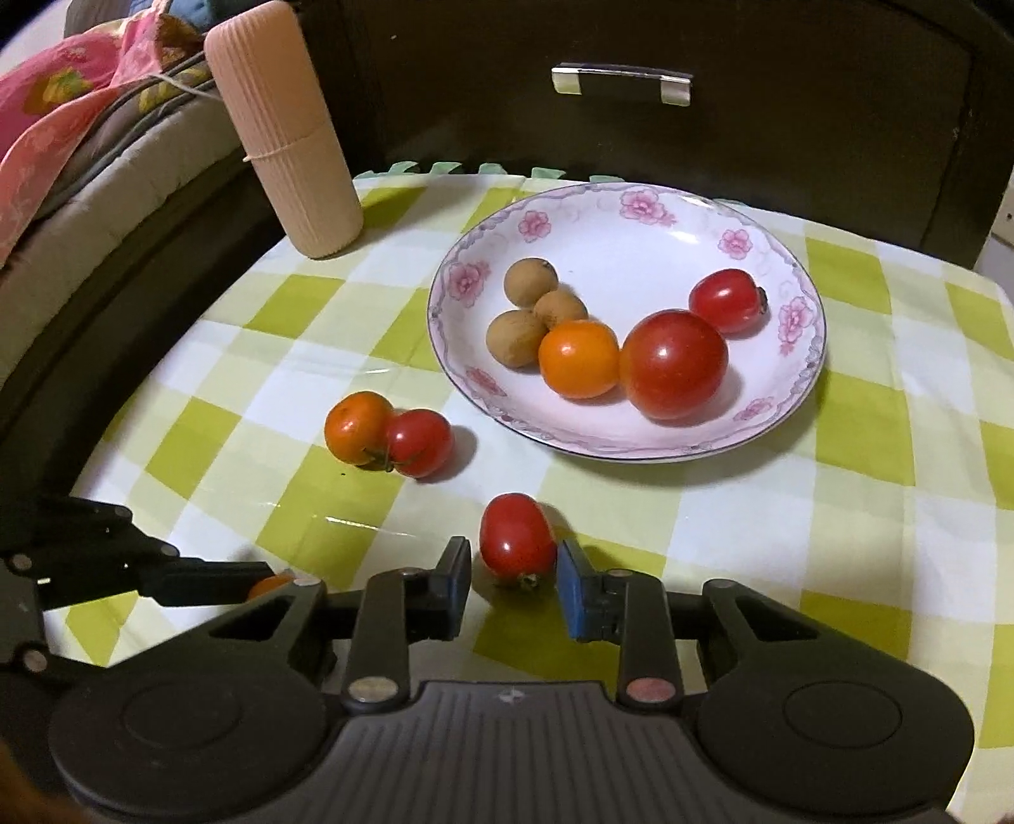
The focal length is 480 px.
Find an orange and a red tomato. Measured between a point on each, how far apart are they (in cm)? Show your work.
Orange: pixel (357, 426), depth ≈ 18.7 cm
Red tomato: pixel (517, 546), depth ≈ 13.4 cm
Difference across the image ≈ 7.4 cm
Depth difference = 18.7 - 13.4 = 5.3 cm
Straight-line distance = sqrt(difference across the image^2 + depth difference^2) = sqrt(7.4^2 + 5.3^2) = 9.1 cm
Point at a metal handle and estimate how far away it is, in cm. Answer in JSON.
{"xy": [622, 83], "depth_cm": 22.5}
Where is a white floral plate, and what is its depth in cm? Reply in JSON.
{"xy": [634, 235], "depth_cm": 24.5}
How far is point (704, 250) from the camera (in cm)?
22.9
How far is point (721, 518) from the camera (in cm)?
16.8
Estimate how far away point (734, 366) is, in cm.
19.4
